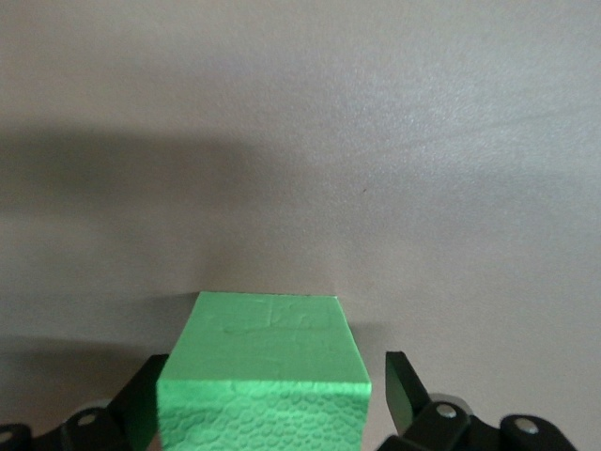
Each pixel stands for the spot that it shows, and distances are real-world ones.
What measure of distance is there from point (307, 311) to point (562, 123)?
0.435 feet

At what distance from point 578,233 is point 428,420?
0.121 metres

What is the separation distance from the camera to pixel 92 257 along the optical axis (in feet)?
0.498

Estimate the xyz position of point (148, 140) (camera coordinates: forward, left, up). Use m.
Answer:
(0.143, 0.061, 0.034)

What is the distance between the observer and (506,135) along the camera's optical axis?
0.151 meters

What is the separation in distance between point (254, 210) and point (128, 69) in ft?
0.236

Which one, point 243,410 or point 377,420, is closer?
point 243,410

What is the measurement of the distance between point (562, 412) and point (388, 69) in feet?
0.622

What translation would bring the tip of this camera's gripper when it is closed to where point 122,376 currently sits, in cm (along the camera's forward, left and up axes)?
(0.1, 7.1, -0.8)

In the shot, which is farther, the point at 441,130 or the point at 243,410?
the point at 441,130

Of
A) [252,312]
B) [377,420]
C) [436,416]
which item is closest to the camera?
[436,416]

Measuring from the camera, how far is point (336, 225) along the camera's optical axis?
155mm

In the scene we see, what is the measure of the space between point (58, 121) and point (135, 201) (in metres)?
0.041

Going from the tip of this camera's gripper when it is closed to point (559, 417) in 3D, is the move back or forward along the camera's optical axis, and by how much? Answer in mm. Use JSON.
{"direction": "forward", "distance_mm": 20}

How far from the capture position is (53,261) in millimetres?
151

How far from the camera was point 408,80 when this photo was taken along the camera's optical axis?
0.471 ft

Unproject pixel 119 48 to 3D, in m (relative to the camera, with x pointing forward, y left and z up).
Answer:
(0.135, 0.069, 0.067)

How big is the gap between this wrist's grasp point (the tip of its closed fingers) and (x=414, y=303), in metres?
0.066

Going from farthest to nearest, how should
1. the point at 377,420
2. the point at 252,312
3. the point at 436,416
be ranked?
the point at 377,420, the point at 252,312, the point at 436,416

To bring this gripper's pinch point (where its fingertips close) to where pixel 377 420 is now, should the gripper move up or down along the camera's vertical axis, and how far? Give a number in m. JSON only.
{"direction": "down", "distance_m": 0.035}

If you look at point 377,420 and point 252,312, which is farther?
point 377,420

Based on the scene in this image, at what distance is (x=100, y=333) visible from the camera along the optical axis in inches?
6.27

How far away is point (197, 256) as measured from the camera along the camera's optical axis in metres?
0.154

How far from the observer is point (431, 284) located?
163mm

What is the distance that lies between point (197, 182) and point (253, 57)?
0.175 ft

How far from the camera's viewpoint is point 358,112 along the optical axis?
0.145m

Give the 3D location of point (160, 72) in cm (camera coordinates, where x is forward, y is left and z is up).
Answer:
(13.8, 5.4, 5.9)
